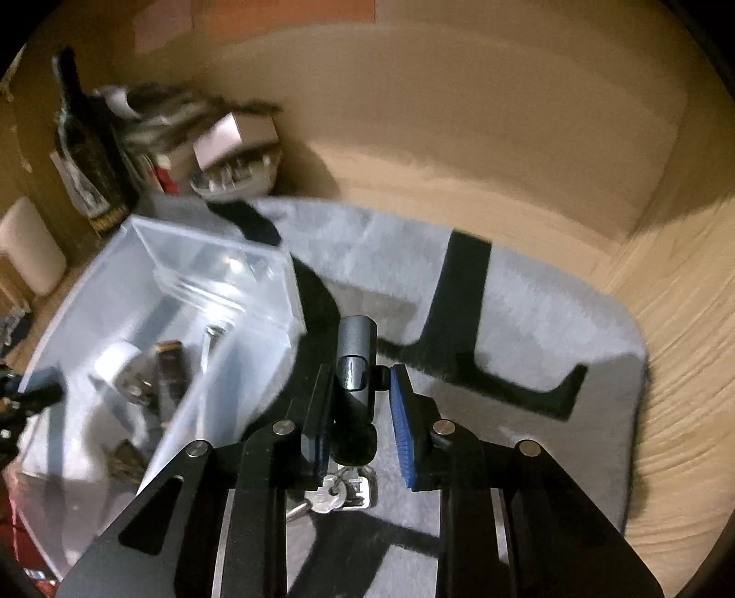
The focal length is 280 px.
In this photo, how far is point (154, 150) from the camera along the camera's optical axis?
0.221 m

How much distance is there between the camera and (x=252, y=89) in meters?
0.247

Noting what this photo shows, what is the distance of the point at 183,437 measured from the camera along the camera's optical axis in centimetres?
9.4

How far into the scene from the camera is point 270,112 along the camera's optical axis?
265 mm

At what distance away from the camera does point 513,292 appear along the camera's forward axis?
21.9 cm

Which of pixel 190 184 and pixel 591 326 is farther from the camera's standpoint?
pixel 190 184

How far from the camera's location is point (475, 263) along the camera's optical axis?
9.40 inches

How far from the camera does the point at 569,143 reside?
18.1 cm

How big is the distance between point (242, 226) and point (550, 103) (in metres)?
0.328

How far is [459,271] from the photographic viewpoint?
0.235 meters

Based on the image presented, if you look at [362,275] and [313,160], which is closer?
[362,275]

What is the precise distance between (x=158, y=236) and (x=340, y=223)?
0.170m

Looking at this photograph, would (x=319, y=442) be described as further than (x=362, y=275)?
No

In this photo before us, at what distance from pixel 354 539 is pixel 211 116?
0.385 m

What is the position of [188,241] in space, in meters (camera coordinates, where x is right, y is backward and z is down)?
(-0.115, -0.161, -0.043)

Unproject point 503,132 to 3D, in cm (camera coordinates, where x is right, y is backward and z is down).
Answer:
(13.7, -20.8, -16.5)

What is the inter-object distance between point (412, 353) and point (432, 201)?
19.1 cm

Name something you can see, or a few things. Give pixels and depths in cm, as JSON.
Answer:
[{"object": "dark grey clip-like holder", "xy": [355, 364], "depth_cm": 11.5}, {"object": "bin", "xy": [221, 258], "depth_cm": 16.4}]
